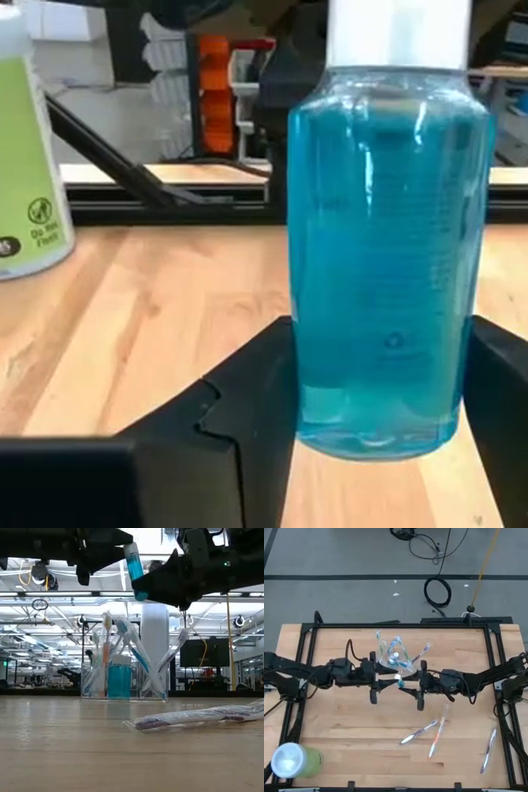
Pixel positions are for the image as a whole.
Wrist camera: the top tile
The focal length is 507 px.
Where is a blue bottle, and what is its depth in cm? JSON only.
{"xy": [383, 246], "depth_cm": 8.5}
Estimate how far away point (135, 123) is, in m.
3.296
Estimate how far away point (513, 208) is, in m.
0.582
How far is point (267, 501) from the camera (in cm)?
7.4
